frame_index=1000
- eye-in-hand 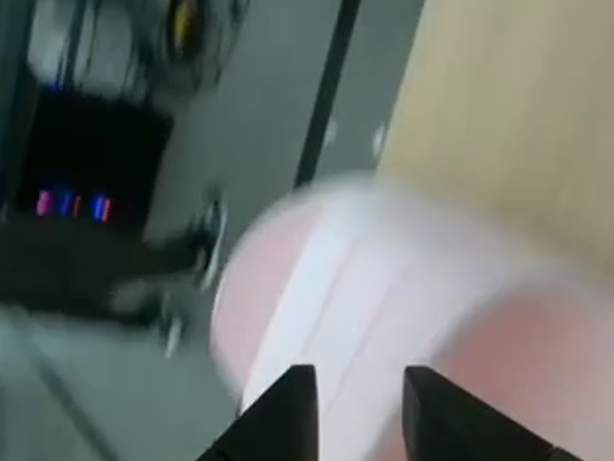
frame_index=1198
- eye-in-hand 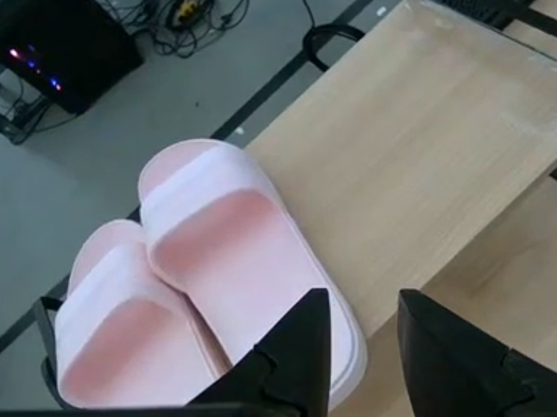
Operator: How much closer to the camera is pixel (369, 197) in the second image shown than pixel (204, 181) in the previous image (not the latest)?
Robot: 5.8 ft
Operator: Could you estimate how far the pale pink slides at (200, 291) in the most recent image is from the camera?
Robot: 1.1 ft
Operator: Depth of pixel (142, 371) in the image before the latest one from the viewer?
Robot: 7.6 ft
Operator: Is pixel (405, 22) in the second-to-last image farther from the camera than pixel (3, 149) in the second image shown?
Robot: no
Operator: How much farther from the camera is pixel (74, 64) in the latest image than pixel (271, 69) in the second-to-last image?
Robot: 1.2 ft
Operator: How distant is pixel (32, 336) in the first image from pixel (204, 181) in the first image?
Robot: 5.4 ft
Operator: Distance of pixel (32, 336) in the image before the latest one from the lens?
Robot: 10.3 ft
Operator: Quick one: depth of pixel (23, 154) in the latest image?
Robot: 8.1 ft
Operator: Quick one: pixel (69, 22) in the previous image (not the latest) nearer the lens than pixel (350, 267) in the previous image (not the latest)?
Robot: no
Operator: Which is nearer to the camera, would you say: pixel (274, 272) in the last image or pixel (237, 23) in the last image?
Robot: pixel (274, 272) in the last image
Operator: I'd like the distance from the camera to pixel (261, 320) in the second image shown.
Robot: 1.0 ft
